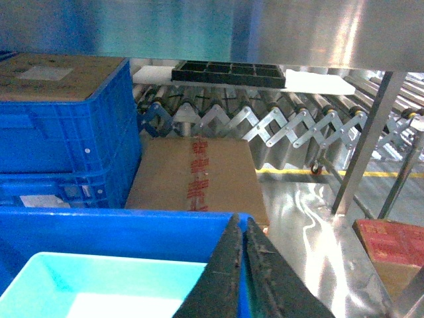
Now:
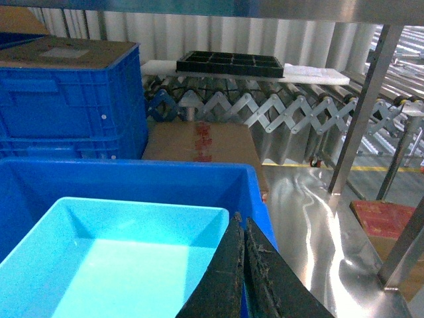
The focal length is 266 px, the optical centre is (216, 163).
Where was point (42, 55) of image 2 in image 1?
[20, 78]
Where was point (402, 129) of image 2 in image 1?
[410, 143]
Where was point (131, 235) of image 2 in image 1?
[117, 289]
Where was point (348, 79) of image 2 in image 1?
[353, 88]
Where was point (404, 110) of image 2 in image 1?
[413, 125]
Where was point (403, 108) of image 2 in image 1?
[411, 122]
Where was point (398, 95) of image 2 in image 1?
[407, 107]
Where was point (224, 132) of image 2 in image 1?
[222, 149]
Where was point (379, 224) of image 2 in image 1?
[385, 248]
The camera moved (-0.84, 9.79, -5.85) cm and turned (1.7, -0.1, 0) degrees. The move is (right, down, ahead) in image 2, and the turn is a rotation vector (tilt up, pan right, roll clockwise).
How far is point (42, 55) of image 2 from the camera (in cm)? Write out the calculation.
Same point in image 1: (20, 78)
Lens distortion: small
Without the rotation = (20, 78) rotated by (-1.7, 0.1, 0) degrees = (22, 87)
Disparity in y = 87 - 55 = 32 px
Pixels from centre = 87 - 163 = -76 px
Depth = (focal length · move down - pixels from centre · move ahead) / disparity = (266 · 9.79 - (-76) · (-5.85)) / 32 = (2604.14 - 444.6) / 32 = 2159.54 / 32 = 67.5 cm
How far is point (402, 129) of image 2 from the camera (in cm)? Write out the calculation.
Same point in image 1: (410, 143)
Lens distortion: small
Without the rotation = (410, 143) rotated by (-1.7, 0.1, 0) degrees = (410, 151)
Disparity in y = 151 - 129 = 22 px
Pixels from centre = 151 - 163 = -12 px
Depth = (focal length · move down - pixels from centre · move ahead) / disparity = (266 · 9.79 - (-12) · (-5.85)) / 22 = (2604.14 - 70.2) / 22 = 2533.94 / 22 = 115.2 cm
